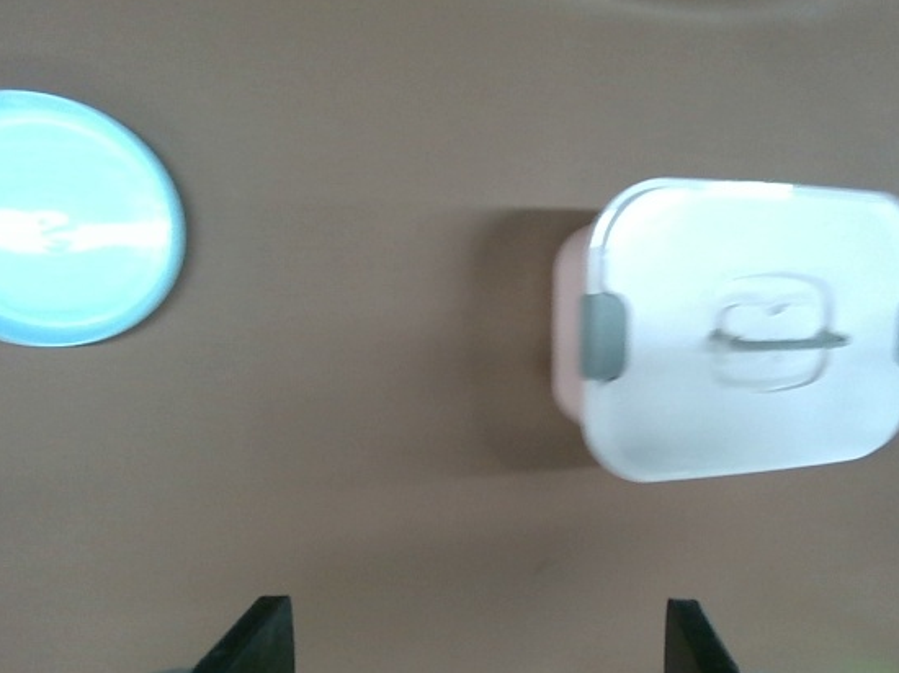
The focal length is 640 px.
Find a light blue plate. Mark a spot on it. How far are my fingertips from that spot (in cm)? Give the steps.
Where the fingertips would meet: pixel (478, 633), depth: about 16.4 cm
Light blue plate: pixel (85, 211), depth: about 48.7 cm
Forward = object depth - fingertip depth = 48.7 - 16.4 = 32.3 cm
Right of the fingertips: about -32.5 cm
Down from the fingertips: about -20.4 cm
Distance = sqrt(forward^2 + right^2 + down^2) = sqrt(32.3^2 + (-32.5)^2 + (-20.4)^2) = 50.2 cm
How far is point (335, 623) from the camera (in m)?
0.611
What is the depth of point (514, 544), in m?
0.656
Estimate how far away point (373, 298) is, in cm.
57.2
